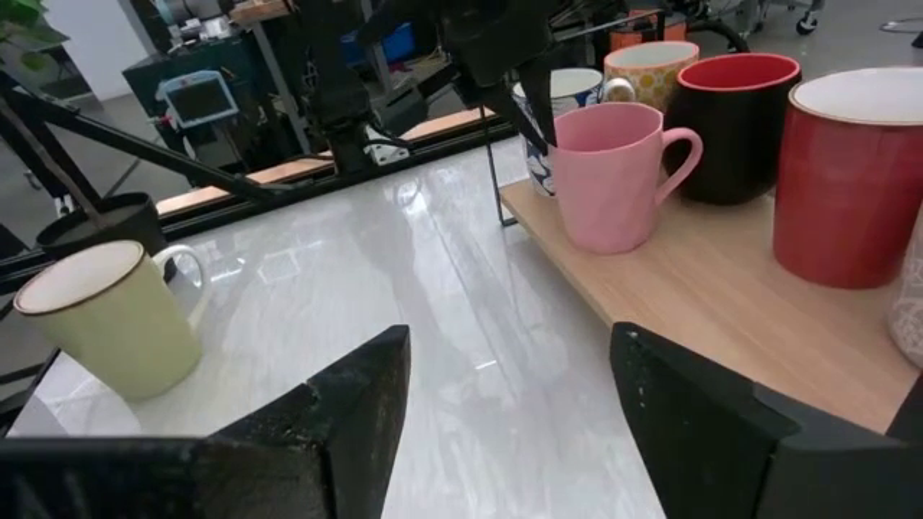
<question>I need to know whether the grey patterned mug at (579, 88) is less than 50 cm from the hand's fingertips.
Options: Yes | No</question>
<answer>Yes</answer>
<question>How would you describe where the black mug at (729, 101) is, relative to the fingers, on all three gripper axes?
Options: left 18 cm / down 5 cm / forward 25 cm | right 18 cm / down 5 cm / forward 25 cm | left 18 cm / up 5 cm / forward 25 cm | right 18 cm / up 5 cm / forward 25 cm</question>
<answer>right 18 cm / up 5 cm / forward 25 cm</answer>
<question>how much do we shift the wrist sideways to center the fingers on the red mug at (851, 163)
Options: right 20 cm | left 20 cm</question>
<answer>right 20 cm</answer>
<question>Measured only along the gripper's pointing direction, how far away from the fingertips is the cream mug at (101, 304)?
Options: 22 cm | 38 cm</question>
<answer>22 cm</answer>
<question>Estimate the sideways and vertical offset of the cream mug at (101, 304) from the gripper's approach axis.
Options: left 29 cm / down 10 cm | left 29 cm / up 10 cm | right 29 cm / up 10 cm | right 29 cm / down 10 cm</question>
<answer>left 29 cm / down 10 cm</answer>
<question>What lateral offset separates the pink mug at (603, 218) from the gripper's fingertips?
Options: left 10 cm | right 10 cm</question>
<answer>right 10 cm</answer>
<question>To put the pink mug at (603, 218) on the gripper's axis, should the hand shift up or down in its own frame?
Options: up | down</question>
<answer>down</answer>
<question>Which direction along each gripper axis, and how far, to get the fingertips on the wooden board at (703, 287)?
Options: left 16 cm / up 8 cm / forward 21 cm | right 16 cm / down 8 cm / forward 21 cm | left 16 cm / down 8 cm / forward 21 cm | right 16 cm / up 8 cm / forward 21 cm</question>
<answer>right 16 cm / down 8 cm / forward 21 cm</answer>
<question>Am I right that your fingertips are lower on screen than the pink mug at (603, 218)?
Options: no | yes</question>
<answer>yes</answer>
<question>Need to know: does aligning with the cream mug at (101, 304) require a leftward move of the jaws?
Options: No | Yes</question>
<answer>Yes</answer>
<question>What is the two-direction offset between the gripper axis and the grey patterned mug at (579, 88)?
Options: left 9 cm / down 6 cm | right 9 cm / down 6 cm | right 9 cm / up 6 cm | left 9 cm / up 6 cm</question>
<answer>right 9 cm / up 6 cm</answer>
